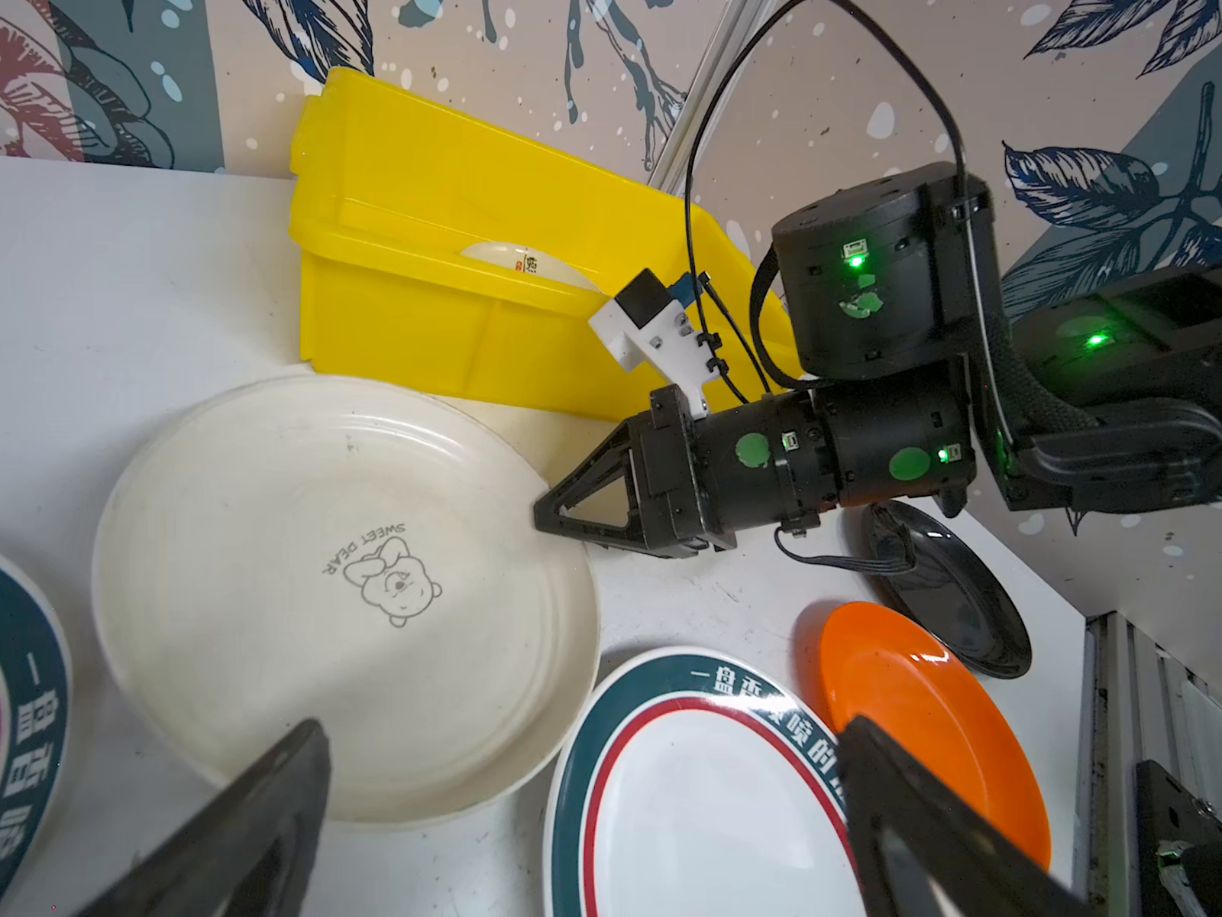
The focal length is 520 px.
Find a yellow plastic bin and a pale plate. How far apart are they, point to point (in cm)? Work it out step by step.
Yellow plastic bin: pixel (418, 183), depth ≈ 46.0 cm
Pale plate: pixel (332, 575), depth ≈ 24.2 cm
Offset in the image plane ≈ 27.8 cm
Depth offset = 46.0 - 24.2 = 21.8 cm
Total distance = √(offset in the image plane² + depth offset²) = √(27.8² + 21.8²) = 35.3 cm
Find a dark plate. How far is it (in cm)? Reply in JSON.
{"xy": [948, 594], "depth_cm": 42.5}
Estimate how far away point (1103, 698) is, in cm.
45.9
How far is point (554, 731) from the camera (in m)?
0.218
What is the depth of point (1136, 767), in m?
0.390
